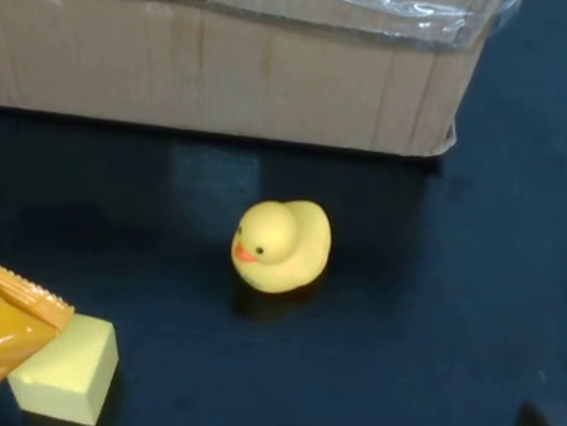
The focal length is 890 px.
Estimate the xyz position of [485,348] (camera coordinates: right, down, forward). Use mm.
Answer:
(95, 65, 433)

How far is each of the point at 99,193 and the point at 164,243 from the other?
0.05 metres

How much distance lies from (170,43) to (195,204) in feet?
0.28

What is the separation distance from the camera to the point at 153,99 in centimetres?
47.6

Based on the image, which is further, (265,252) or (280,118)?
(280,118)

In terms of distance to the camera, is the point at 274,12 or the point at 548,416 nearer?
the point at 548,416

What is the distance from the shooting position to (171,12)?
42.3cm

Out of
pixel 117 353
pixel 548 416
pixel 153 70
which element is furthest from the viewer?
pixel 153 70

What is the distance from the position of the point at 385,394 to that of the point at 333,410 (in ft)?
0.08

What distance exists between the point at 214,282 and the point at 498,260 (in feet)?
0.48

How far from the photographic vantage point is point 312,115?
474 millimetres

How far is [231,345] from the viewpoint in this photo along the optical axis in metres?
0.42

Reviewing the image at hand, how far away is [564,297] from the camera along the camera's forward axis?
455mm

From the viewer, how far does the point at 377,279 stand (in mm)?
451

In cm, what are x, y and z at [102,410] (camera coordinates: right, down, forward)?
(-8.1, 8.8, 39.4)

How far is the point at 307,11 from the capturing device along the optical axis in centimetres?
40.3

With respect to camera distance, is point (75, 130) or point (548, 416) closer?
point (548, 416)

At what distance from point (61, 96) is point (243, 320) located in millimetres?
163

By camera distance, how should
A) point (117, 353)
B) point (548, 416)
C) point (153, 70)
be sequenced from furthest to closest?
point (153, 70) → point (117, 353) → point (548, 416)

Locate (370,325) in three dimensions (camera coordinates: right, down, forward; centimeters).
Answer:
(4.2, 5.4, 43.4)

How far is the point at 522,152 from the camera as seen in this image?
51.0cm

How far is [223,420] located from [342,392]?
5.7 centimetres

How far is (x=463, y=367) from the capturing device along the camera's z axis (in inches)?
16.75
